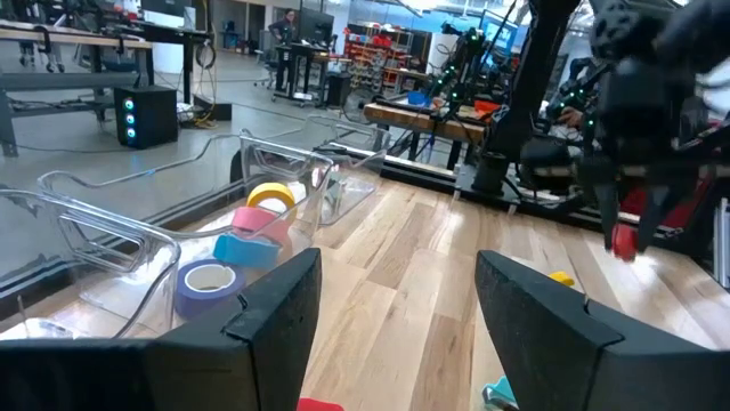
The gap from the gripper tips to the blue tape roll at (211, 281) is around 10.7 in.
